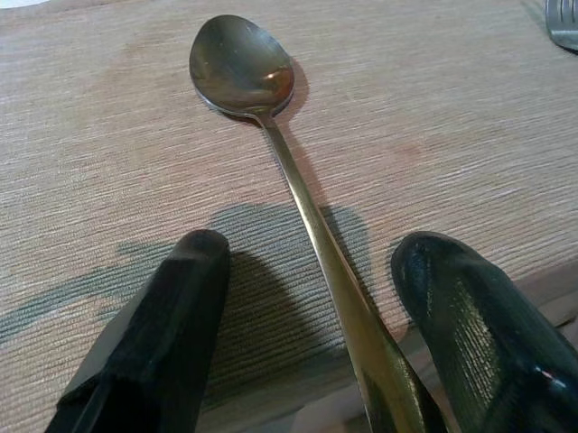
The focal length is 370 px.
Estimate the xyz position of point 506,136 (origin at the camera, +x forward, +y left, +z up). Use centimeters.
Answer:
(13.9, -8.2, 3.0)

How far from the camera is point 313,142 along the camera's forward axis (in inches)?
5.37

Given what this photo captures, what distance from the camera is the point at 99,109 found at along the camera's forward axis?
0.149m

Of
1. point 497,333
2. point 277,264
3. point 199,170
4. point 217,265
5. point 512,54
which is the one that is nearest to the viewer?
point 497,333

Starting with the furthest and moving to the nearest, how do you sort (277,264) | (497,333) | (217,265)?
(277,264)
(217,265)
(497,333)

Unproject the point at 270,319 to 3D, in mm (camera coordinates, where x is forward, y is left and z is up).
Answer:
(96, 6, -28)

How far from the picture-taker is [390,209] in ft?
0.389

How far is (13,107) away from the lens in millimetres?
151

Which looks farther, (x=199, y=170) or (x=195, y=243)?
(x=199, y=170)

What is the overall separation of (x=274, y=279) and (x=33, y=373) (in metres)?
0.064

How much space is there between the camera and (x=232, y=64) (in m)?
0.146

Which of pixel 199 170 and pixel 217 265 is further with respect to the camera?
pixel 199 170

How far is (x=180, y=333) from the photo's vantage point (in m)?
0.062

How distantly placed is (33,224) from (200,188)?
54mm

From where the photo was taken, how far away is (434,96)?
0.153m

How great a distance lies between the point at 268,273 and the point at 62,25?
0.186m

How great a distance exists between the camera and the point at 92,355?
0.062 m

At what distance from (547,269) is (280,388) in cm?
8.6

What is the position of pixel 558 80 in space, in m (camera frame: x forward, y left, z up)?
(0.160, -0.118, 0.059)

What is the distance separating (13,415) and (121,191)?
68mm

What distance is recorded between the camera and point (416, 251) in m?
0.093

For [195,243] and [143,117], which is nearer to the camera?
[195,243]

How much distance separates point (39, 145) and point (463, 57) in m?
0.187
